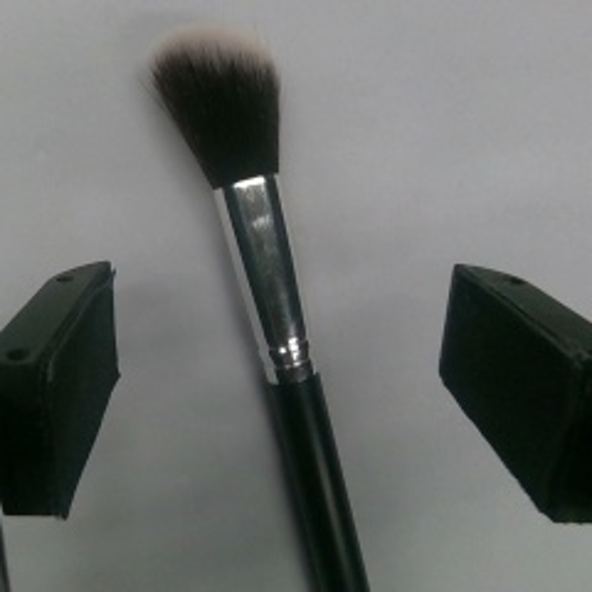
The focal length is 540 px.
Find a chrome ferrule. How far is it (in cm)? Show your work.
Pixel: (247, 201)
Edge pixels: (243, 180), (294, 381)
Size in the image = √((294 − 243)² + (381 − 180)²) = 207 px
Actual size ≈ 4.7 cm
Distance from the camera = focal length × actual size ÷ size in the image = 540 × 4.7 ÷ 207 = 12.3 cm
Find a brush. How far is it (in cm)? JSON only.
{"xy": [213, 70], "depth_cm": 11.0}
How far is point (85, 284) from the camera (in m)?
0.09
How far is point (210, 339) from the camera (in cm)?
13.0
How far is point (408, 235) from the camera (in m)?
0.13
